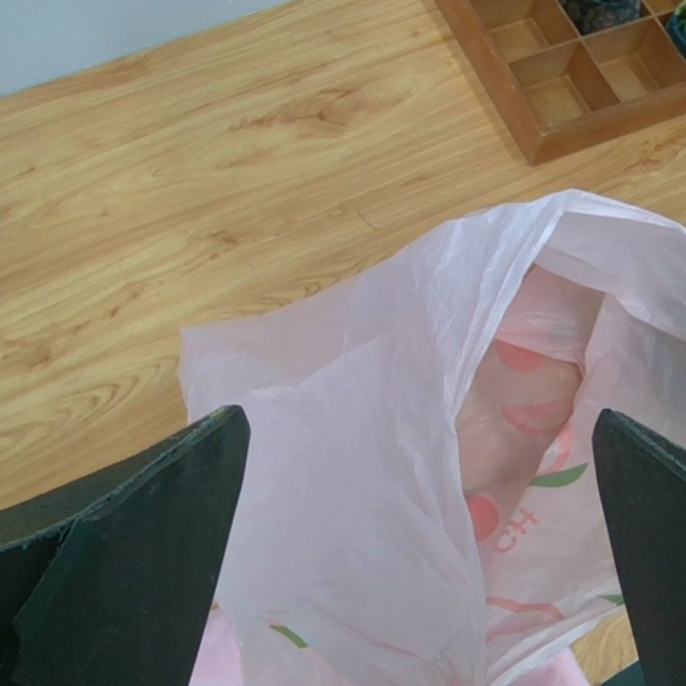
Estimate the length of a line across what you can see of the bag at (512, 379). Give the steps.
Real span ≈ 21.2 cm
Endpoints: (448, 222), (609, 613)
Apparent span = √((609 - 448)² + (613 - 222)²) = 423 px
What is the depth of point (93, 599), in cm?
8.0
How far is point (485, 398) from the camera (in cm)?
50.1
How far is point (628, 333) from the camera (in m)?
0.453
